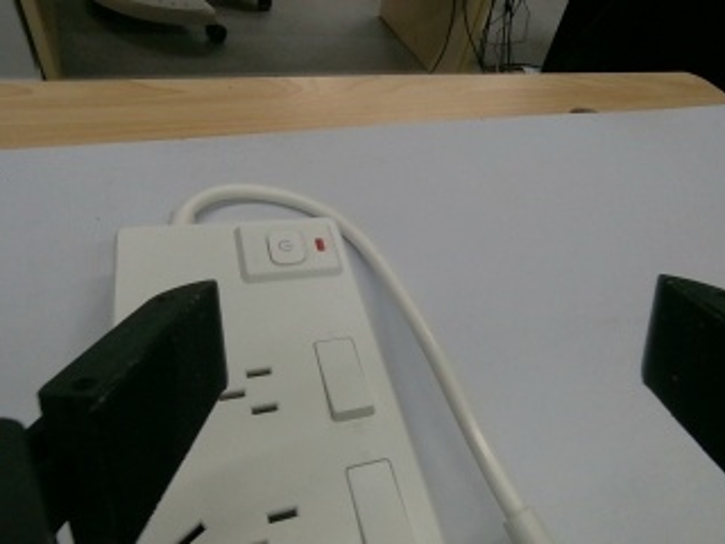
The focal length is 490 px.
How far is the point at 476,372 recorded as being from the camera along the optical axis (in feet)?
0.673

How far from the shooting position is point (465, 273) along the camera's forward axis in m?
0.243

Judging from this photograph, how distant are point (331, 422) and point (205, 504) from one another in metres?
0.041

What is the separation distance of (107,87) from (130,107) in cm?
2.6

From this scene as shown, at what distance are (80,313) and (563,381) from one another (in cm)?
19.8

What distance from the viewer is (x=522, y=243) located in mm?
266

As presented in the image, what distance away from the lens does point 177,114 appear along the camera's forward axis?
31.6 centimetres

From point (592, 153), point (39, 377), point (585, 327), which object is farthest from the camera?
point (592, 153)

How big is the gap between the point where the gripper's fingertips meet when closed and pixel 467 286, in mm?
129

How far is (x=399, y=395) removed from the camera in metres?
0.192

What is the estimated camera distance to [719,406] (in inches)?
3.06

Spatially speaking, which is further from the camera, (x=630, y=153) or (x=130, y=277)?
(x=630, y=153)

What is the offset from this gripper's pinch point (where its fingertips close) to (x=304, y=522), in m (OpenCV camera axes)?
(-0.030, 0.060, 0.020)

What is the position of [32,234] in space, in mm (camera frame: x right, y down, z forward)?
(-137, -16, 210)

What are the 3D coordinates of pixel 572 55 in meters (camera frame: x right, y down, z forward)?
(0.471, -0.487, 1.081)

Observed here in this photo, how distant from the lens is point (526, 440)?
18.9 centimetres

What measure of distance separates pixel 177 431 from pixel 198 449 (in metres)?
0.065

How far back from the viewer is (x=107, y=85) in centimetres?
32.2

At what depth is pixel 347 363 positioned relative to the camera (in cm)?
16.6

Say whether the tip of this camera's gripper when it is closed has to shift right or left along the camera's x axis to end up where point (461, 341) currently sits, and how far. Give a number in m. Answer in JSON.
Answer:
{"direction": "right", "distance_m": 0.029}

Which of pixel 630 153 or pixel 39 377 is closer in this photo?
pixel 39 377

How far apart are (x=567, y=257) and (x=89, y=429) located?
0.826 feet

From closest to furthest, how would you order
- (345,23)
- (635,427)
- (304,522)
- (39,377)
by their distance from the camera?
(304,522), (39,377), (635,427), (345,23)

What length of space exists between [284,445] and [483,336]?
109 millimetres

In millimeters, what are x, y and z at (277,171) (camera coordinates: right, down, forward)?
(-45, -54, 266)

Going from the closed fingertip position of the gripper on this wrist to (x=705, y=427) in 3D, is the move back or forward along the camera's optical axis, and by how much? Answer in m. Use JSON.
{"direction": "back", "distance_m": 0.032}

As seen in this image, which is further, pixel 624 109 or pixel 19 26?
pixel 19 26
